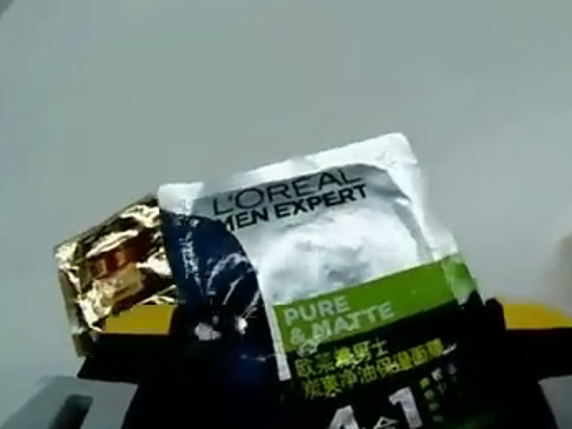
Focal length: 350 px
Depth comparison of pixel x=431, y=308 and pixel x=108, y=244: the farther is pixel x=108, y=244.
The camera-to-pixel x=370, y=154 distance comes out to 152 millimeters.
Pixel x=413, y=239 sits 127 millimeters from the camera.
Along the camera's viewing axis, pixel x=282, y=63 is 194 millimeters out.
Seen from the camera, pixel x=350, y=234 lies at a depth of 129 millimeters.
